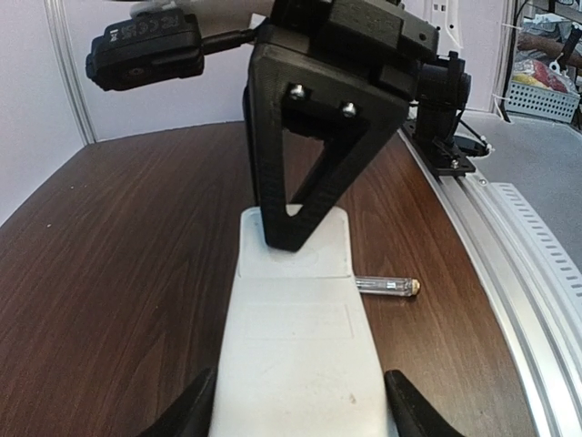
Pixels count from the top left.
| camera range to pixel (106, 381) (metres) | 0.18 |
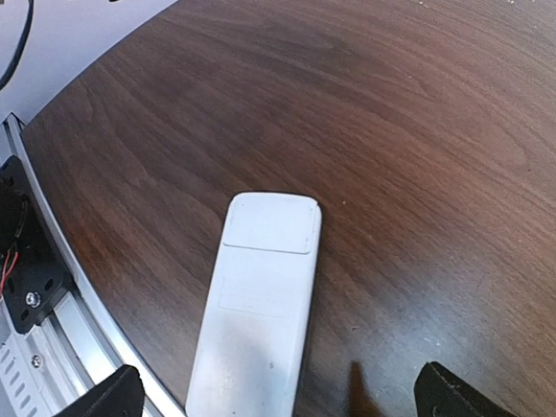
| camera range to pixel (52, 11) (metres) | 0.28 |
